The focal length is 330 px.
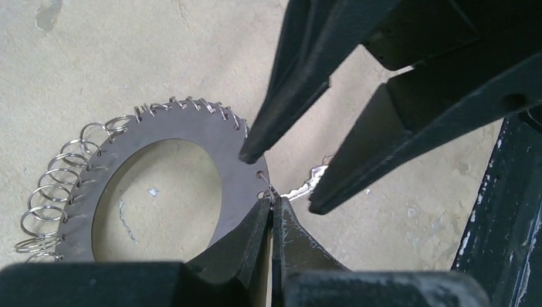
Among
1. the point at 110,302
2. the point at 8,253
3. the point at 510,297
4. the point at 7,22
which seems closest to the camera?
the point at 110,302

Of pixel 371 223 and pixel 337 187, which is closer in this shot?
pixel 337 187

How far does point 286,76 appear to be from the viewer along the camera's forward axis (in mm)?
125

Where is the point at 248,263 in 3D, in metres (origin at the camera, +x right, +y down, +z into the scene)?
(-0.005, 0.025, 0.077)

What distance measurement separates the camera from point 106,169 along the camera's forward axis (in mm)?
213

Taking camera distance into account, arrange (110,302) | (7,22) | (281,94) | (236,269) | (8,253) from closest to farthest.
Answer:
(110,302)
(236,269)
(281,94)
(8,253)
(7,22)

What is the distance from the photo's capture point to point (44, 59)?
239 mm

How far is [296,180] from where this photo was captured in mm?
259

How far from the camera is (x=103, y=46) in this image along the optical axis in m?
0.252

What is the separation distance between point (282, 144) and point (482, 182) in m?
0.198

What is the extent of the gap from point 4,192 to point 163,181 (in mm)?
92

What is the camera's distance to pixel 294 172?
260 millimetres

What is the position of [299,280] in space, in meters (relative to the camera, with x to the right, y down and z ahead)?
(0.003, 0.013, 0.033)

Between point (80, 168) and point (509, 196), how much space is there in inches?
14.30

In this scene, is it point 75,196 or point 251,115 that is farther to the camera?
point 251,115

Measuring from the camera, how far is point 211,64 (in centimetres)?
26.9

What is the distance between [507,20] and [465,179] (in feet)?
0.775

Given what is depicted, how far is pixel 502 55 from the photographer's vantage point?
0.096 metres

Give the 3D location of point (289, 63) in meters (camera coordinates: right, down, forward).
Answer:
(0.008, -0.036, 0.130)

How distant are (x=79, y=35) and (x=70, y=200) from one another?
123mm

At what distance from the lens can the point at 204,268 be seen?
0.073 meters

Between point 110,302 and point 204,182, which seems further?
point 204,182

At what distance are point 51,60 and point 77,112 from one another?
43mm
